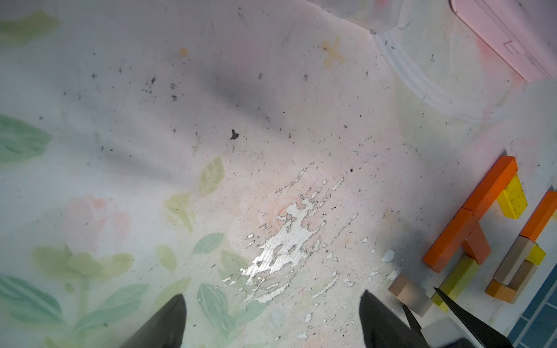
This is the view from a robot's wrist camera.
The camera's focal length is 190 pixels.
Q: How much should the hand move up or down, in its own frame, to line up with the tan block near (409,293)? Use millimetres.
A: The gripper should go 151 mm down.
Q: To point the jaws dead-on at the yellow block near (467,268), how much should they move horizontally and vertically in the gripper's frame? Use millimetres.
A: Go 308 mm right and 158 mm down.
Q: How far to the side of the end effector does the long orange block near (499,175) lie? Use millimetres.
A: Maybe 309 mm right.
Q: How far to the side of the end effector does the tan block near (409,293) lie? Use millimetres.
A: Maybe 186 mm right.
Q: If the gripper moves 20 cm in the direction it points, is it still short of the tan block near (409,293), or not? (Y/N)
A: N
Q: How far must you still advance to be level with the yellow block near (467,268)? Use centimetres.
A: Still 15.6 cm.
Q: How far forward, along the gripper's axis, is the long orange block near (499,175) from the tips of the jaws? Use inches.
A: Approximately 7.1 in.
